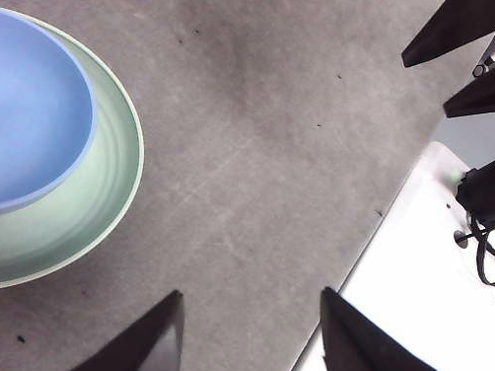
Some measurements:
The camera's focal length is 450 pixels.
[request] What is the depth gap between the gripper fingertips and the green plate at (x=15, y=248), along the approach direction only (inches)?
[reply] 4.9 inches
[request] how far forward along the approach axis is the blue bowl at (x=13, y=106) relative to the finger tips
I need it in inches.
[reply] 6.8 inches
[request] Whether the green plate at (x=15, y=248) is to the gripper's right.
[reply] no
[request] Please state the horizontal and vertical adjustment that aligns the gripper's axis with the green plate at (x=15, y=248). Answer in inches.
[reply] 5.4 inches to the left and 1.8 inches down
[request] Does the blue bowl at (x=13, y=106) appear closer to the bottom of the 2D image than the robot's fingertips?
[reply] no
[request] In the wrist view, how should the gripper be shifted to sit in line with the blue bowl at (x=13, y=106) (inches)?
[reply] 5.9 inches to the left and 1.0 inches up
